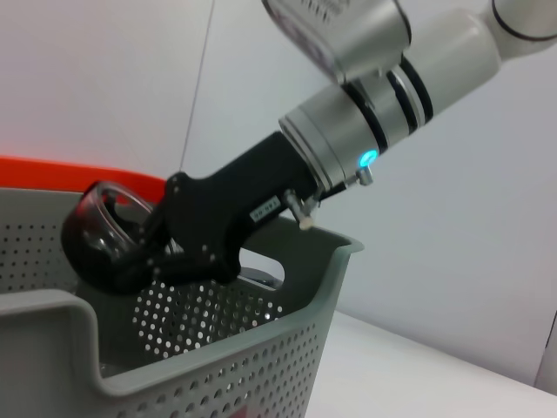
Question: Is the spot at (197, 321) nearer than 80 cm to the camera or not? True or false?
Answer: true

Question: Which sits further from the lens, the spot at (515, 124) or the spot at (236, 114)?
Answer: the spot at (515, 124)

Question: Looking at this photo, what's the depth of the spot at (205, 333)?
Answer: approx. 47.5 cm

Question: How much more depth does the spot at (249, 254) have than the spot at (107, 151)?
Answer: approx. 27.8 cm

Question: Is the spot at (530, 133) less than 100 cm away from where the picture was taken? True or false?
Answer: true

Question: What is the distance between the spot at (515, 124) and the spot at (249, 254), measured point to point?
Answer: approx. 43.7 cm

